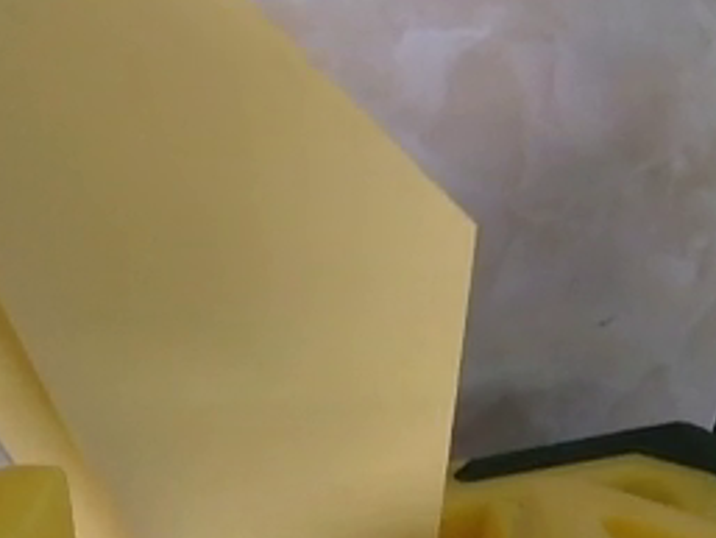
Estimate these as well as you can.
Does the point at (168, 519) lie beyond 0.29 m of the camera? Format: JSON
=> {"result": false}
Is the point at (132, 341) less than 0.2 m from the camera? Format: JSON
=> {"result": true}
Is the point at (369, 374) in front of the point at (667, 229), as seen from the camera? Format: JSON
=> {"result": true}
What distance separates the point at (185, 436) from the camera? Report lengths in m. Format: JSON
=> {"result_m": 0.128}
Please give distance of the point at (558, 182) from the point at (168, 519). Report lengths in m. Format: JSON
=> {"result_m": 0.102}
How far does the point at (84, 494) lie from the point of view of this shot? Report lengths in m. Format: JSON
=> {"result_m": 0.145}
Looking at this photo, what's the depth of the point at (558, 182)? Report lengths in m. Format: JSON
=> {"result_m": 0.201}
